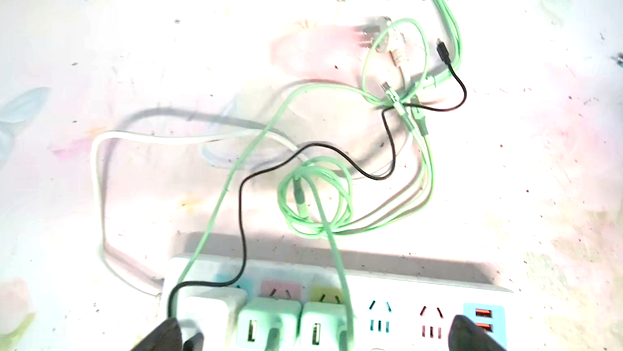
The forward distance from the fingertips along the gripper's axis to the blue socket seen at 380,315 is 8.9 cm.
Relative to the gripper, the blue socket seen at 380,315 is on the right.
